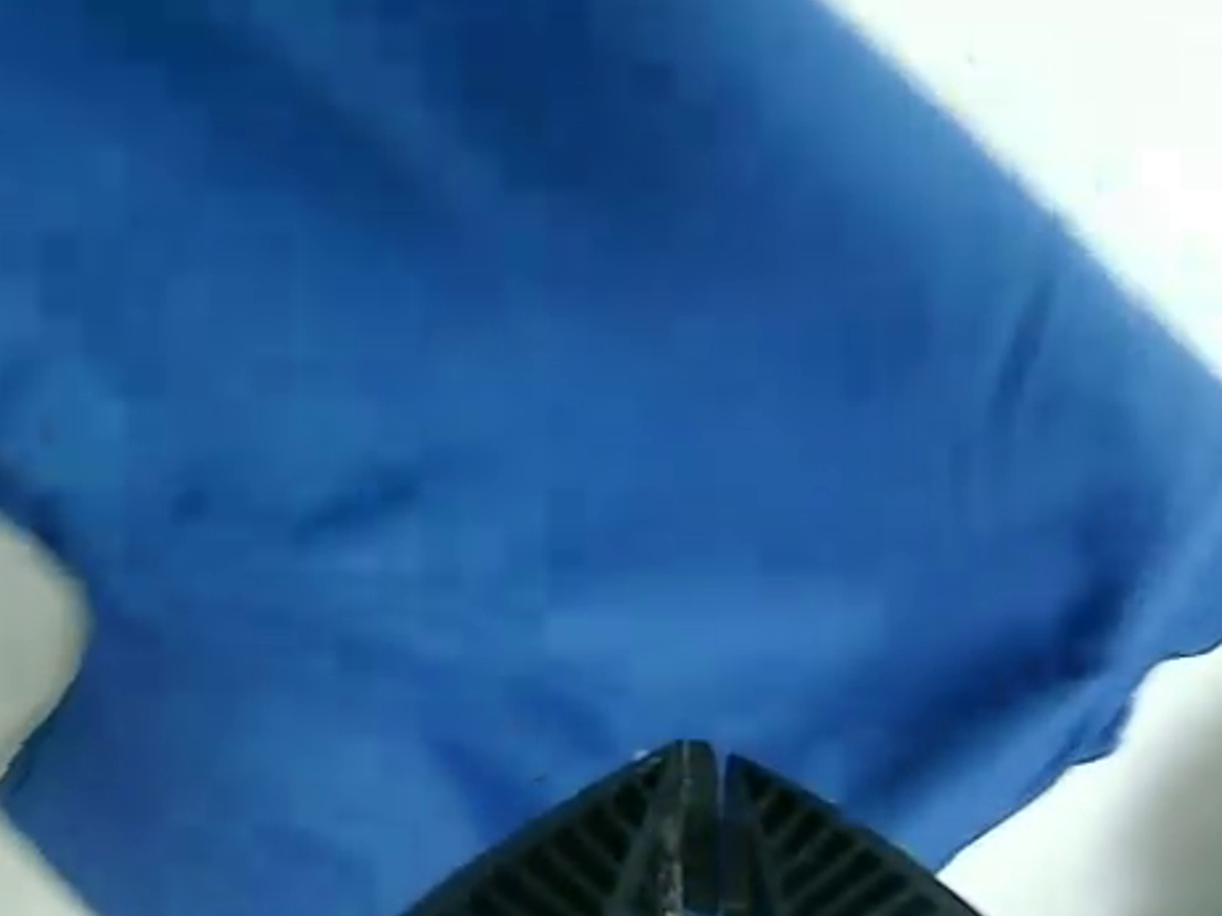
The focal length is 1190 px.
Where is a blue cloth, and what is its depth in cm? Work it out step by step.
Location: (574, 378)
Edges: (30, 528), (1084, 248)
Apparent span = √((1084 - 30)² + (528 - 248)²) = 1091 px
True span ≈ 17.9 cm
Depth = focal length · true span / apparent span = 1190 · 17.9 / 1091 = 19.5 cm
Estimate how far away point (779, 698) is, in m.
0.211
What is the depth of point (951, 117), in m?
0.189
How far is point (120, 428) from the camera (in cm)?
19.6
